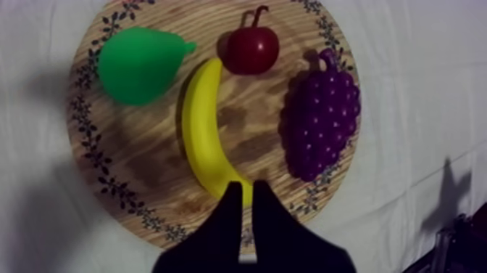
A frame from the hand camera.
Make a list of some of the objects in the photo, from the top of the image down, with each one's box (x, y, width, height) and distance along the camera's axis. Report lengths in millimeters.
- round wooden board: [67, 0, 291, 248], 263 mm
- red toy cherry: [222, 6, 57, 69], 239 mm
- green toy pear: [98, 28, 98, 77], 204 mm
- purple toy grapes: [286, 49, 75, 133], 262 mm
- yellow toy banana: [182, 58, 70, 149], 248 mm

